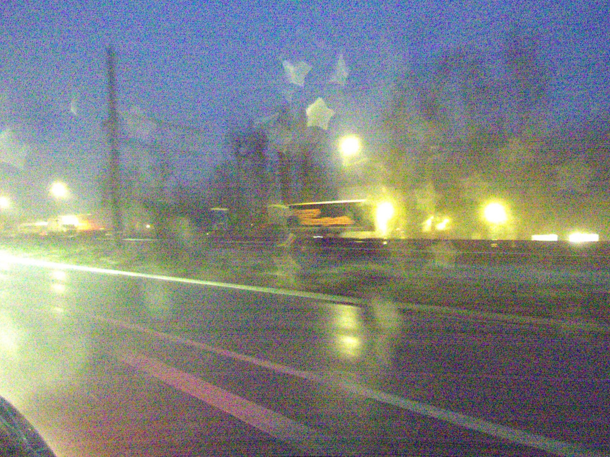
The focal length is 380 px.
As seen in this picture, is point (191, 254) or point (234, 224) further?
point (234, 224)

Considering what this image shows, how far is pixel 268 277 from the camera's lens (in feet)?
35.3

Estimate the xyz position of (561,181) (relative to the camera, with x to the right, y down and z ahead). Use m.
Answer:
(27.07, -4.79, 39.63)

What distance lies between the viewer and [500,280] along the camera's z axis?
27.5 ft

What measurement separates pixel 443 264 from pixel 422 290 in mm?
3150

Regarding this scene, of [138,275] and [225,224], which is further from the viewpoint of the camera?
[225,224]

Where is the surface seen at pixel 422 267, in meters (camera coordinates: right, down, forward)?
(3.42, 1.09, 11.03)

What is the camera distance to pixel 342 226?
121ft

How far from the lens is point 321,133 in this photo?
203 cm

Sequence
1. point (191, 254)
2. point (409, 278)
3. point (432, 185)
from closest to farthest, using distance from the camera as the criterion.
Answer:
point (409, 278) < point (191, 254) < point (432, 185)

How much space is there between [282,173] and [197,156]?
89.8ft

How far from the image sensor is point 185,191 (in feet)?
244

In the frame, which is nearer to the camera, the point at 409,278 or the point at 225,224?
the point at 409,278

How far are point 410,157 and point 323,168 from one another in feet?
39.9

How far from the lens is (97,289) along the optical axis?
1016 cm

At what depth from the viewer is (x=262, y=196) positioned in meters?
57.3

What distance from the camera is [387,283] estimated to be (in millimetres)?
8973

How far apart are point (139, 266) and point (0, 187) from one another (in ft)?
118

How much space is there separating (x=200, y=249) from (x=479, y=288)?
13.3 m

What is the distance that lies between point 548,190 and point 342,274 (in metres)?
38.5

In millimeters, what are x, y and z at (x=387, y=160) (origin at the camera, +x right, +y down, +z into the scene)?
(9119, -7294, 41829)

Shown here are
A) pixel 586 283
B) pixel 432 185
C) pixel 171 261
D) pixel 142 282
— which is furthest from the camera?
pixel 432 185

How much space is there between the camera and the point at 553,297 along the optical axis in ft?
22.4
